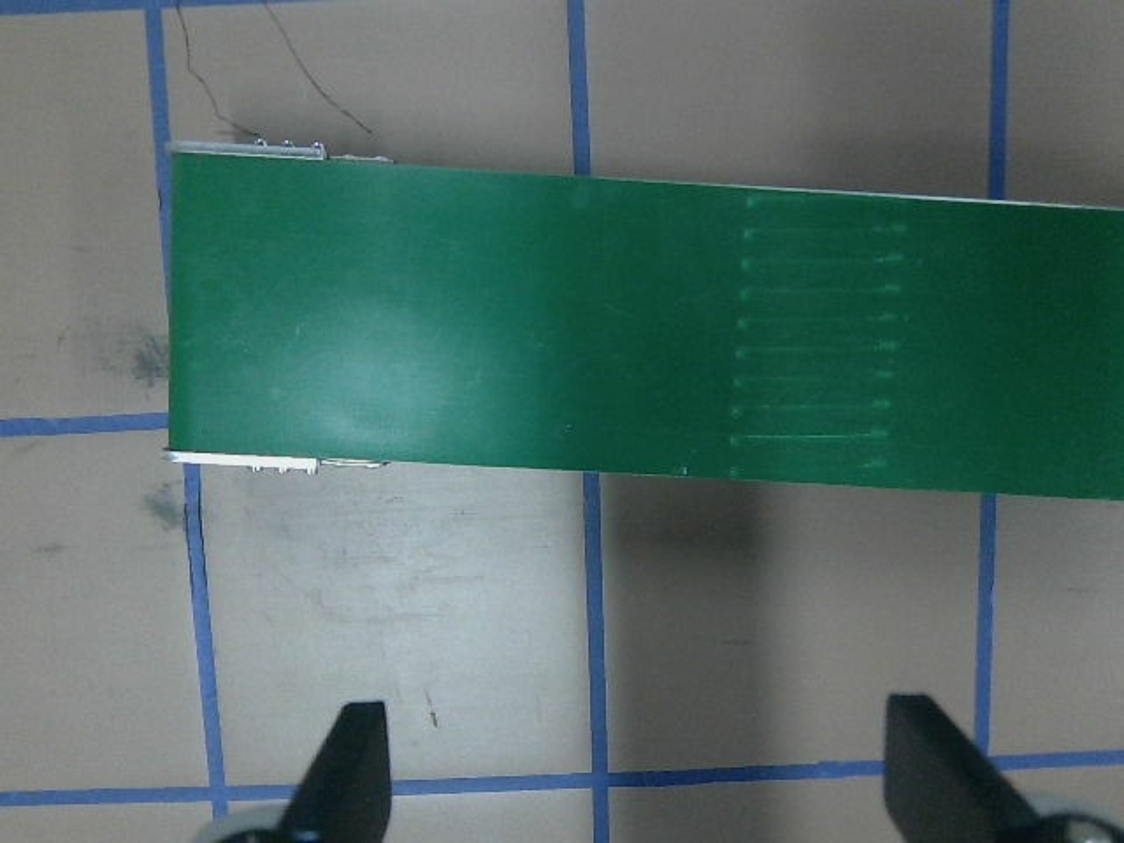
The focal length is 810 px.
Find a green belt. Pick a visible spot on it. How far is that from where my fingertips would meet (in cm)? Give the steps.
Where the fingertips would meet: pixel (629, 716), depth ≈ 16.0 cm
Green belt: pixel (527, 315), depth ≈ 41.5 cm
Ahead = object depth − fingertip depth = 41.5 − 16.0 = 25.5 cm
Right of the fingertips ≈ -3.3 cm
Down from the fingertips ≈ -11.2 cm
Straight-line distance = √(ahead² + right² + down²) = √(25.5² + (-3.3)² + (-11.2)²) = 28.0 cm
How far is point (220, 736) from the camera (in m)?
0.512
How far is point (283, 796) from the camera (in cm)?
51.6
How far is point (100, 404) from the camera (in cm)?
49.1
